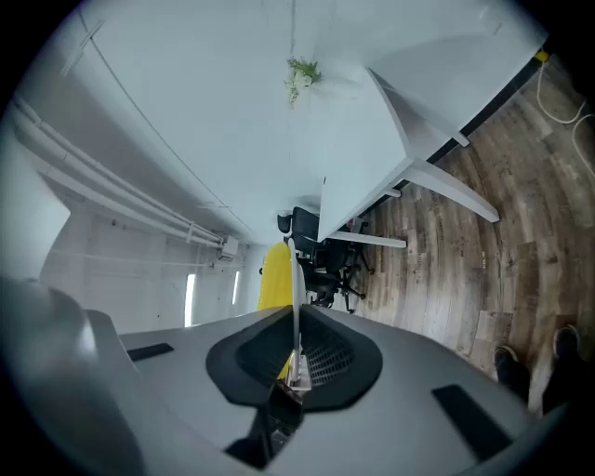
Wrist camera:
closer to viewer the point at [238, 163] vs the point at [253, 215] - the point at [238, 163]
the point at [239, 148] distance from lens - 1.01 m
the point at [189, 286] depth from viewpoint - 2.29 m
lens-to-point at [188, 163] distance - 1.18 m
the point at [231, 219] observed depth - 3.08 m
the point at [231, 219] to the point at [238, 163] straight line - 2.14 m
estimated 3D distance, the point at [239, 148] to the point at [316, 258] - 1.64 m
